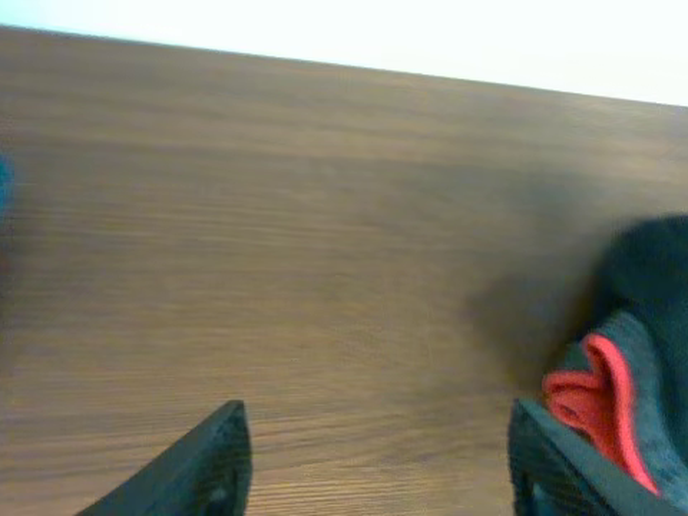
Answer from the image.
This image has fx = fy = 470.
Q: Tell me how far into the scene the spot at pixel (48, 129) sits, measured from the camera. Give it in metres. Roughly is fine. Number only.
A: 0.42
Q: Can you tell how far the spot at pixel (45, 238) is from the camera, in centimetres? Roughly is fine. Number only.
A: 36
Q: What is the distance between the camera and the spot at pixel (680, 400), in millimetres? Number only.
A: 315
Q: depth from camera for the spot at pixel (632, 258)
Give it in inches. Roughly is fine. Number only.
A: 16
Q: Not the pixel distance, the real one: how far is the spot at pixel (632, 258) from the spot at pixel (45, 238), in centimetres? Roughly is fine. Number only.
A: 48
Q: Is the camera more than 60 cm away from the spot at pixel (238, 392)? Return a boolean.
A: false
